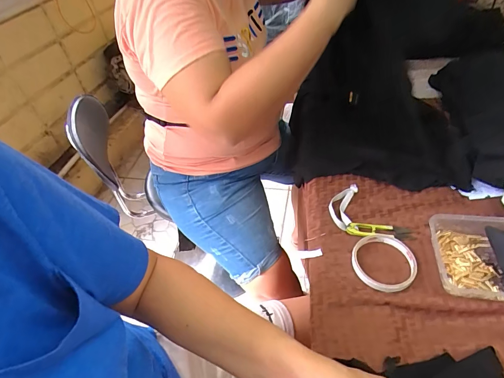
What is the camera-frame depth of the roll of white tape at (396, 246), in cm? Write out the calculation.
Edges: (351, 264), (417, 264)
Physical size across the view ≈ 9.3 cm
Size in pixels = 417 − 351 = 66 px
Focal length ≈ 310 px
Distance from the camera = focal length × physical size ÷ size in pixels = 310 × 9.3 ÷ 66 = 43.7 cm
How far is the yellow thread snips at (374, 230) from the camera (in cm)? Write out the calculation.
Edges: (345, 228), (411, 233)
Physical size across the view ≈ 10.2 cm
Size in pixels = √((411 − 345)² + (233 − 228)²) = 66 px
Distance from the camera = focal length × physical size ÷ size in pixels = 310 × 10.2 ÷ 66 = 47.9 cm
